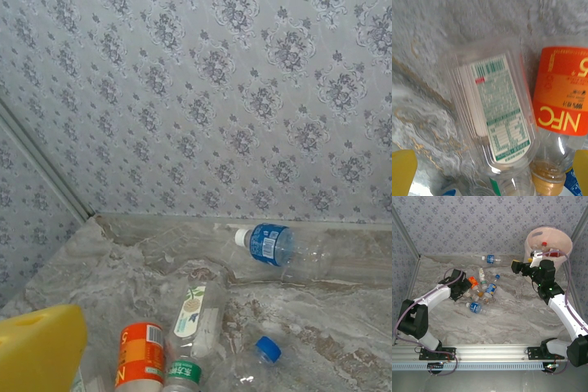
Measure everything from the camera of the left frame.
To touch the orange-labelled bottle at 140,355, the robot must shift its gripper 12.7 cm to the left, 28.6 cm down and 21.1 cm forward.
